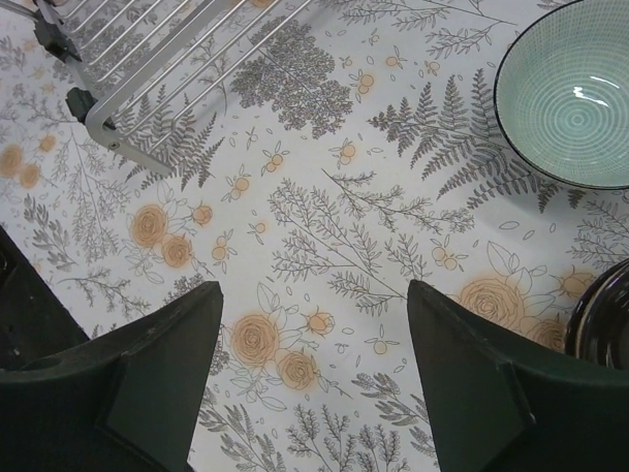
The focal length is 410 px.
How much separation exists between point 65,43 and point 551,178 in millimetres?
377

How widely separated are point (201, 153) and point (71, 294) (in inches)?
7.21

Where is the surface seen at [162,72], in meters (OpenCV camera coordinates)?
(-0.148, -0.159, 0.394)

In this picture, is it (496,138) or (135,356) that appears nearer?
(135,356)

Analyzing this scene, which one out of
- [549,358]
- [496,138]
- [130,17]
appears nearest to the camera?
[549,358]

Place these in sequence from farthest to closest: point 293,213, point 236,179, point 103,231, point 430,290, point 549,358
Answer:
point 103,231, point 236,179, point 293,213, point 430,290, point 549,358

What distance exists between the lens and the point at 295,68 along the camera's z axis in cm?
34.7

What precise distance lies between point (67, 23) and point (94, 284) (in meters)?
0.30

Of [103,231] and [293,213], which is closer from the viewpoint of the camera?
[293,213]

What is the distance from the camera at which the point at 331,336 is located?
29.4 centimetres

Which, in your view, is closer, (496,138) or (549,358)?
(549,358)

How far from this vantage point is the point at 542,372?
0.215ft

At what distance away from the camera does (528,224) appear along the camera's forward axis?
0.27 m

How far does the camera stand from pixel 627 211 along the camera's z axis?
0.25 m

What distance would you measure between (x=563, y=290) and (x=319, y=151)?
0.648 ft

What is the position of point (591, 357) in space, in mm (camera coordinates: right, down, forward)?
(133, 59, 192)

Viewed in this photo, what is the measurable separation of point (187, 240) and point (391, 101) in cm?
20.4

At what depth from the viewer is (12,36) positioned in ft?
1.59

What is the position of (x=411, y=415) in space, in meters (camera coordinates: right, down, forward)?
(0.064, 0.119, 0.267)

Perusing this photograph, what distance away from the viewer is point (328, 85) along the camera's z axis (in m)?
0.33

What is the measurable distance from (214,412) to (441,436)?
24.7cm

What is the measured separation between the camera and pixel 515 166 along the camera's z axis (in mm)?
275

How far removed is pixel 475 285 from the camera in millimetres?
269
